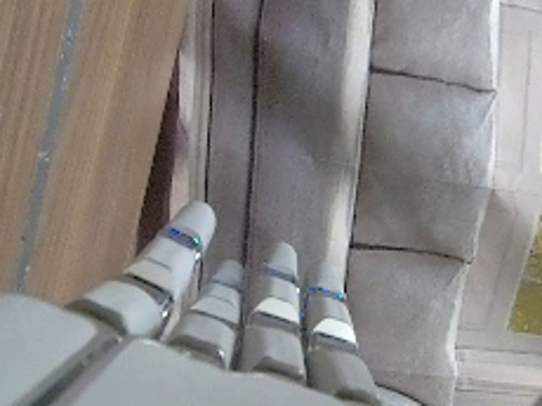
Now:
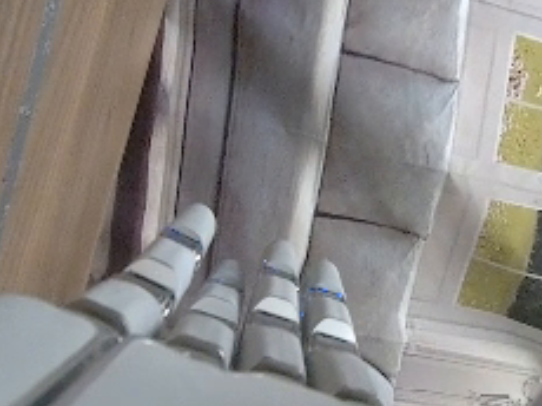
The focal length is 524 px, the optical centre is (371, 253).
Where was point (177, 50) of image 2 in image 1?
[195, 85]
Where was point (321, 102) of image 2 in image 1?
[350, 126]
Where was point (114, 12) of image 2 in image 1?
[132, 45]
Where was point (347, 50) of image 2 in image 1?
[376, 68]
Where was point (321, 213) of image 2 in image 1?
[357, 245]
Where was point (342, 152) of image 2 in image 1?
[377, 176]
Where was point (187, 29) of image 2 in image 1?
[204, 62]
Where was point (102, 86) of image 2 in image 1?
[122, 126]
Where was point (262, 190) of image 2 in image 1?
[293, 225]
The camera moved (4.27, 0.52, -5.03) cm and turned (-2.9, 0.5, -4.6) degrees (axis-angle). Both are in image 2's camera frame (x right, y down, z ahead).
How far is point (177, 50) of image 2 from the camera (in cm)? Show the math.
Same point in image 1: (195, 85)
Lens distortion: small, but non-square pixels can throw off triangulation
Depth ≈ 59.9 cm
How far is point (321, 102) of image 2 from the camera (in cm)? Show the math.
Same point in image 1: (350, 126)
Lens distortion: small, but non-square pixels can throw off triangulation
Depth ≈ 61.3 cm
